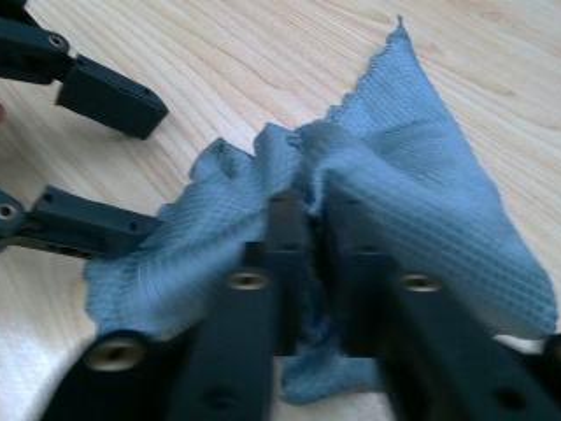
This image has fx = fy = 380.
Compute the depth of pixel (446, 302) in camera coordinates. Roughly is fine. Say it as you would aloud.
Sixty-five millimetres.
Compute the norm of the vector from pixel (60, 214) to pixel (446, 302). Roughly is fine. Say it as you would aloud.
One hundred eight millimetres.
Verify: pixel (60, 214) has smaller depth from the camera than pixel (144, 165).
Yes.
